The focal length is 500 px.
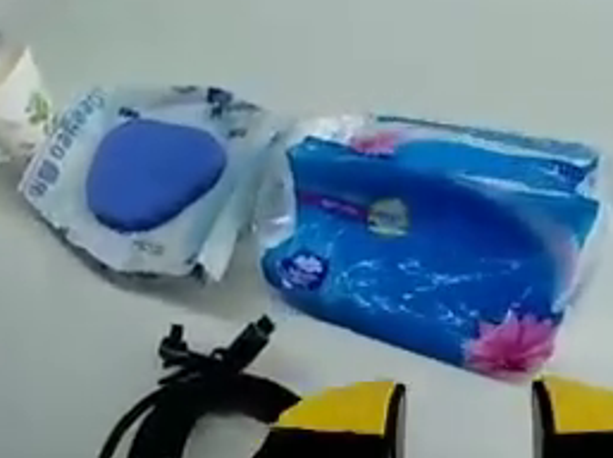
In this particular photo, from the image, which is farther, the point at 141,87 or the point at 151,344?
the point at 141,87

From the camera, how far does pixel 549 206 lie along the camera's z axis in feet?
0.532

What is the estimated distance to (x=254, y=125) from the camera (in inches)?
10.87

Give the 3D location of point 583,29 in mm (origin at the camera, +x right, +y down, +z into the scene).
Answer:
(159, -117, 246)

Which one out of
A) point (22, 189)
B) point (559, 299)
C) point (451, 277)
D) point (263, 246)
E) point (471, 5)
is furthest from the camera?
point (22, 189)

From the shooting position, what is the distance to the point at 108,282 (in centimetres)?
26.4

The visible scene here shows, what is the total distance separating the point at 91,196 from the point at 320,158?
0.538 feet

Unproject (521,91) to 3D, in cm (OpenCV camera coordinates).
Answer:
(11.0, -7.1, 23.7)

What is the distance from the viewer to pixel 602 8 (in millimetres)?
251

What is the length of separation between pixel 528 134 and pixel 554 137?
0.042 feet

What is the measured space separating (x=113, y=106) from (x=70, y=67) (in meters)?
0.158

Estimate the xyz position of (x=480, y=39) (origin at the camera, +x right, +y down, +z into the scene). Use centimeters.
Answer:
(10.0, -11.2, 27.0)

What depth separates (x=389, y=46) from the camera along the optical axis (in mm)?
291

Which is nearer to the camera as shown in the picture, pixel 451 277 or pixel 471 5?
pixel 451 277

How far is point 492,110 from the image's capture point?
23.6 centimetres

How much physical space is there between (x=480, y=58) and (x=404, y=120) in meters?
0.063

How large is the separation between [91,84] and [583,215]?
1.301 ft

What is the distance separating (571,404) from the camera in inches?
3.52

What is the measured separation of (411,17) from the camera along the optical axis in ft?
0.989

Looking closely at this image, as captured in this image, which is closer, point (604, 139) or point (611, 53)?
point (604, 139)

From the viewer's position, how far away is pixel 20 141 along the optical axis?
31.2 centimetres

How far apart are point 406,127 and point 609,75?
0.375 feet

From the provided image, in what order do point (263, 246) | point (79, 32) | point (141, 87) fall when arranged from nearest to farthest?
point (263, 246) < point (141, 87) < point (79, 32)
